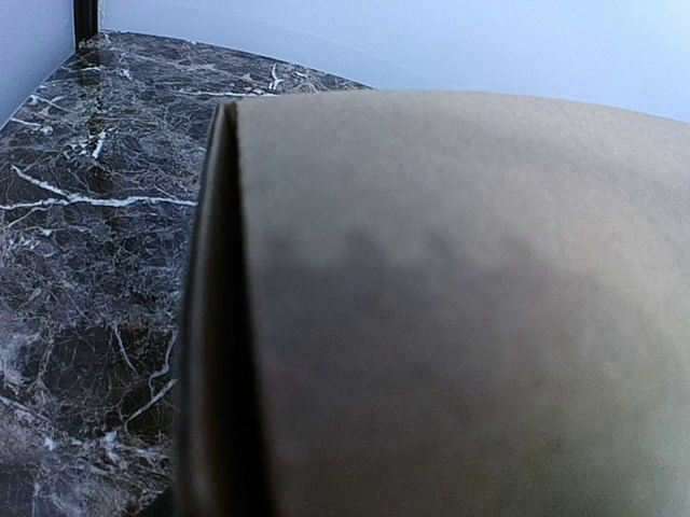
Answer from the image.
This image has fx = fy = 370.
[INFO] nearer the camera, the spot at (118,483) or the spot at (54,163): spot at (118,483)
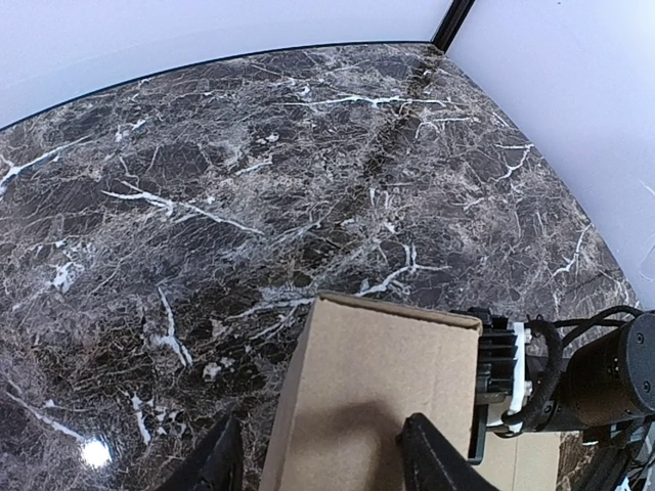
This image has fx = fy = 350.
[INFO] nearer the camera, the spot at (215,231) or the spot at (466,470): spot at (466,470)
